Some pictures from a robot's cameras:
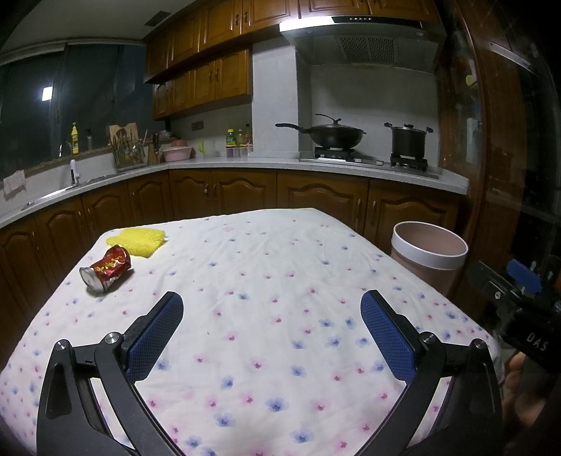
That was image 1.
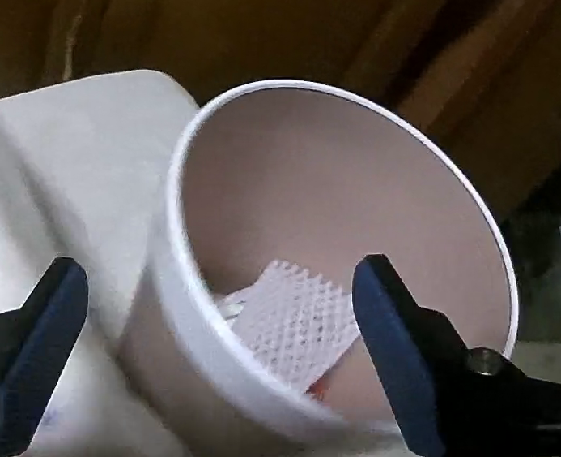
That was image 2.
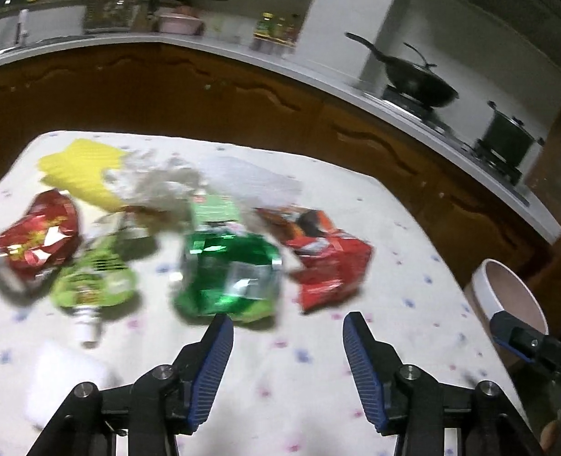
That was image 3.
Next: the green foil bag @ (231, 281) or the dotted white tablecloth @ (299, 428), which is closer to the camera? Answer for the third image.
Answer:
the dotted white tablecloth
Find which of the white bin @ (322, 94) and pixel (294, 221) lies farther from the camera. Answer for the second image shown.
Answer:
pixel (294, 221)
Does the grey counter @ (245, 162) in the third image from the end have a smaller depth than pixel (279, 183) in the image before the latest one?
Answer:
no
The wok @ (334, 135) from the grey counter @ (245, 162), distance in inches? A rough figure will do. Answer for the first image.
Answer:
approximately 20 inches
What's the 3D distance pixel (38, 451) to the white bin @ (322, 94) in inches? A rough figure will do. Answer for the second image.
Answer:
approximately 9 inches
